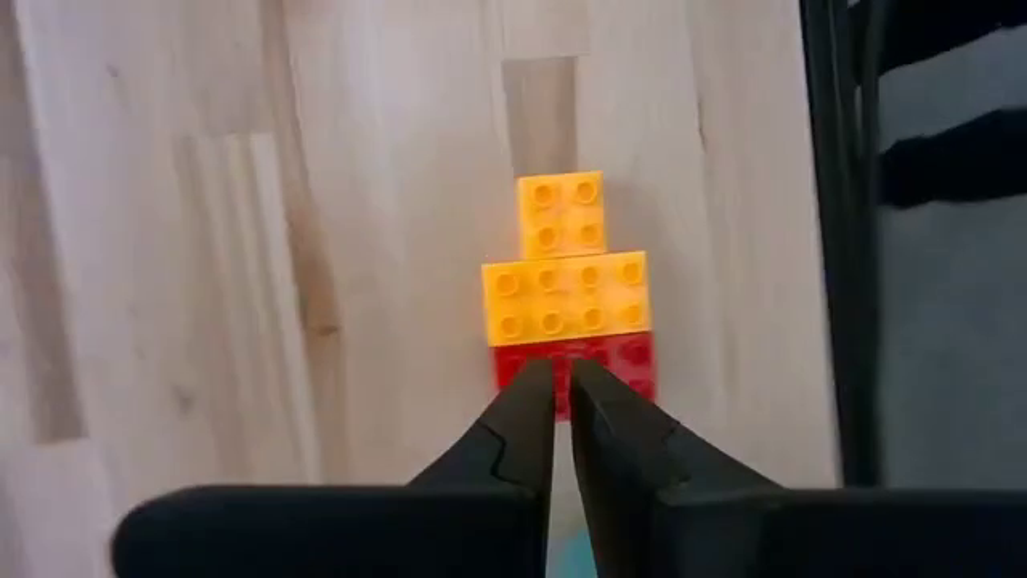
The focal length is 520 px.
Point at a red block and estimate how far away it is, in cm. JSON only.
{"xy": [621, 352], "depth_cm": 20.3}
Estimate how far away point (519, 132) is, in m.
0.216
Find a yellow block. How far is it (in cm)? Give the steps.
Pixel: (572, 297)
Edges: (486, 306), (647, 290)
Span in the image = √((647 − 486)² + (306 − 290)²) = 162 px
Physical span ≈ 6.3 cm
Depth = focal length × physical span / span in the image = 520 × 6.3 / 162 = 20.2 cm
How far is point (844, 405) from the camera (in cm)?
23.7
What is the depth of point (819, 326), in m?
0.234
